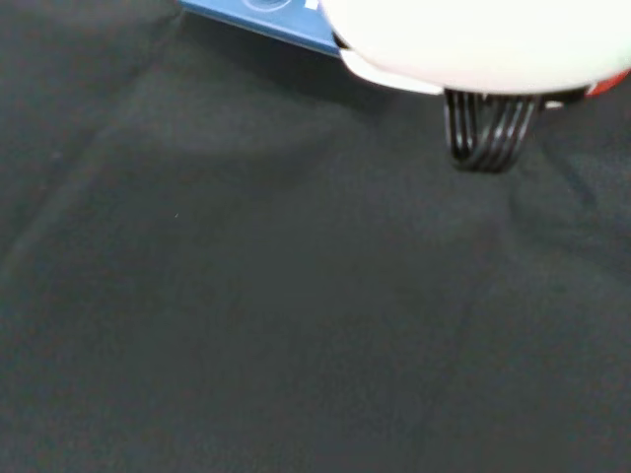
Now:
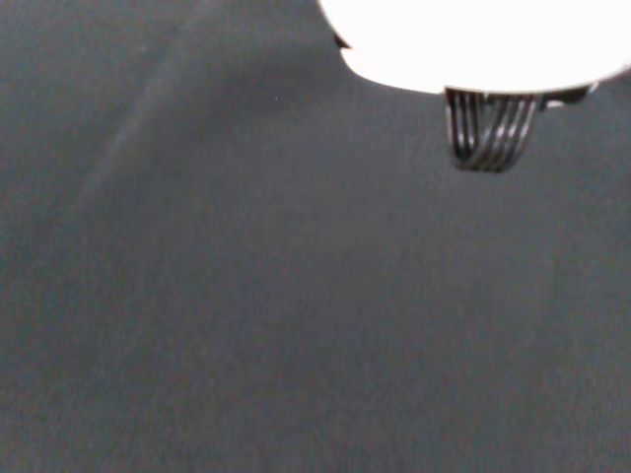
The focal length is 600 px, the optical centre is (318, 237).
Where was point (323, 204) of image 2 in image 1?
[211, 333]
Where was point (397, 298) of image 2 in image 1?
[264, 444]
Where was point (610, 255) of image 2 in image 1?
[484, 421]
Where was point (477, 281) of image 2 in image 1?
[346, 434]
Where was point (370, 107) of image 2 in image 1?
[275, 232]
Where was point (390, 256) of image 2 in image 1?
[266, 397]
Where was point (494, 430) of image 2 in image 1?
out of view
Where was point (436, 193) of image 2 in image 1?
[322, 332]
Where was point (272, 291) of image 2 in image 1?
[144, 424]
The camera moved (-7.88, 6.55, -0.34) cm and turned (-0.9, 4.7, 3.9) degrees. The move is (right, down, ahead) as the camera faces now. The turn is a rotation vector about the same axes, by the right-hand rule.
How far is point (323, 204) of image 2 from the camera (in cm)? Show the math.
In image 1: (211, 333)
Lens distortion: small
With the camera's turn undone = (211, 333) rotated by (0.9, -4.7, -3.9) degrees = (166, 334)
Disparity in x = 166 − 323 = -157 px
Pixels from centre = 166 − 318 = -152 px
Depth = (focal length × move right − pixels from centre × move ahead) ÷ disparity = (600 × (-7.88) − (-152) × (-0.34)) ÷ (-157) = (-4728 − 51.68) ÷ (-157) = -4779.68 ÷ (-157) = 30.4 cm
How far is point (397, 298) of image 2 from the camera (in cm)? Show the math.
In image 1: (264, 444)
Lens distortion: small
With the camera's turn undone = (264, 444) rotated by (0.9, -4.7, -3.9) degrees = (228, 440)
Disparity in x = 228 − 397 = -169 px
Pixels from centre = 228 − 318 = -90 px
Depth = (focal length × move right − pixels from centre × move ahead) ÷ disparity = (600 × (-7.88) − (-90) × (-0.34)) ÷ (-169) = (-4728 − 30.6) ÷ (-169) = -4758.6 ÷ (-169) = 28.2 cm
